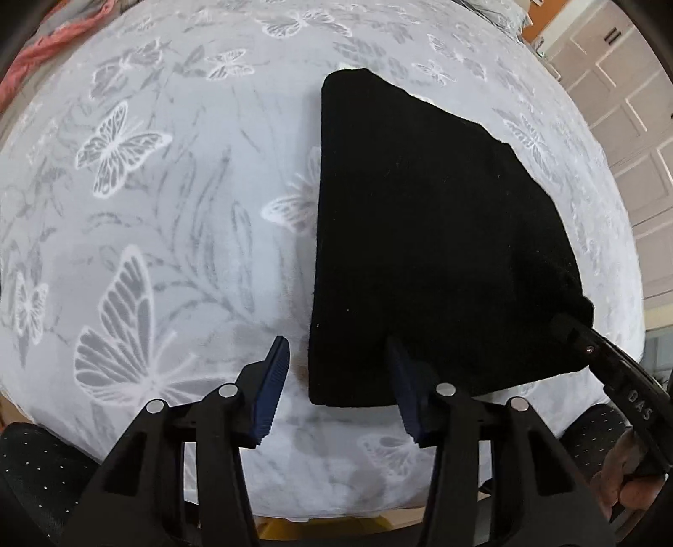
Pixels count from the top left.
From the camera's point of view, is the point at <545, 188> or the point at <530, 280> farther away? Tell me briefly.
=> It's the point at <545, 188>.
Could you estimate how far the point at <406, 81> is from the camera? In centimeters, please. Tell me briefly.
=> It's about 24.1 cm away.
How far off is the point at <539, 257> from whoever took this picture? In centimeters, please. Tell me briefly.
=> Looks like 15.4 cm.
What's the depth to the point at <409, 257>? In centimeters, please. Tell me briefly.
=> Its depth is about 14.4 cm.
Which is at less depth: the point at <282, 104> or the point at <261, 341>? Tell me briefly.
=> Should be the point at <261, 341>.
